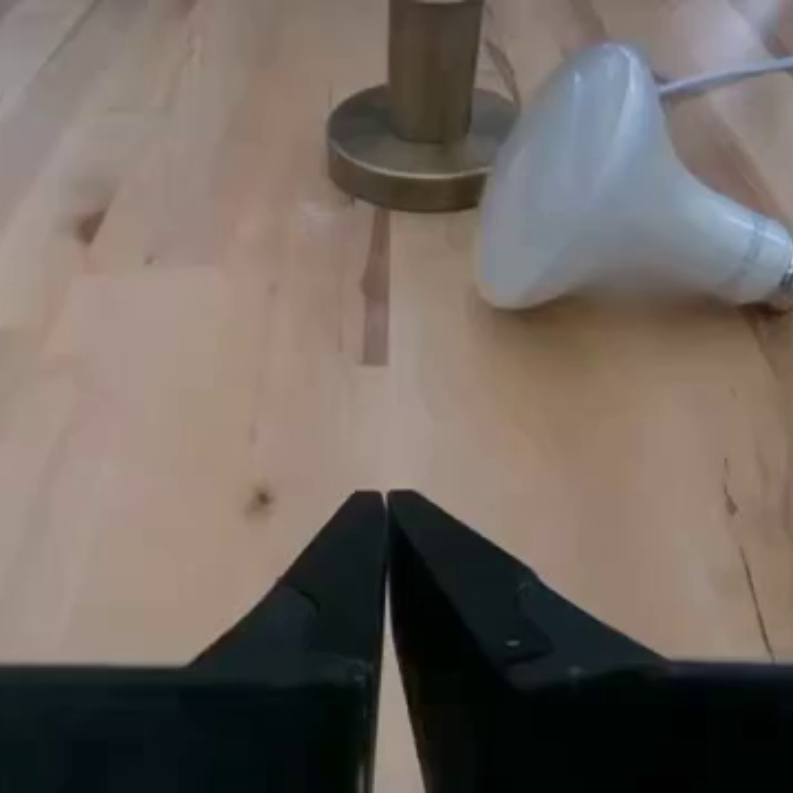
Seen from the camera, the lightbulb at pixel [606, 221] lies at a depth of 9 inches.
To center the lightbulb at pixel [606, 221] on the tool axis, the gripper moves 3 inches right and 1 inch up.
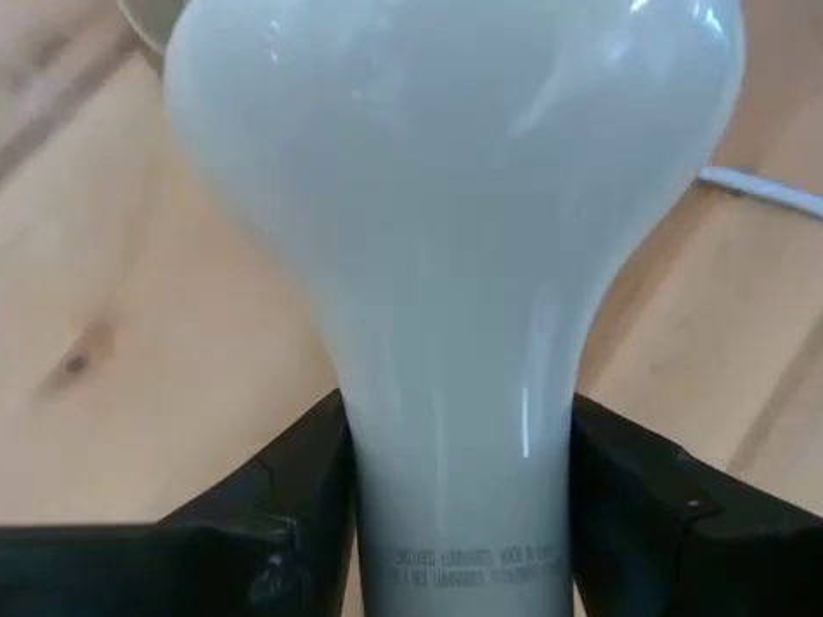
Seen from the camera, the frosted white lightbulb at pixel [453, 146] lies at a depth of 3 inches.
